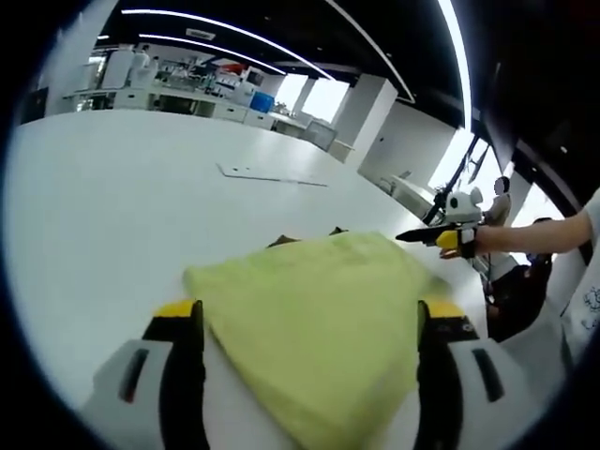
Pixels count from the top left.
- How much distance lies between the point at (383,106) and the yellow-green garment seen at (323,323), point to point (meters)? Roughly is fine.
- 5.03 meters
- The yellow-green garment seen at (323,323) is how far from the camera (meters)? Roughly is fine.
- 0.16 meters
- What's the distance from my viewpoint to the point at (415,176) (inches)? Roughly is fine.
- 173 inches
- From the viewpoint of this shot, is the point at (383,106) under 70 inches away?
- No
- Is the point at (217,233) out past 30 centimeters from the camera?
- No
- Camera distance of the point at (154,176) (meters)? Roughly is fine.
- 0.23 meters
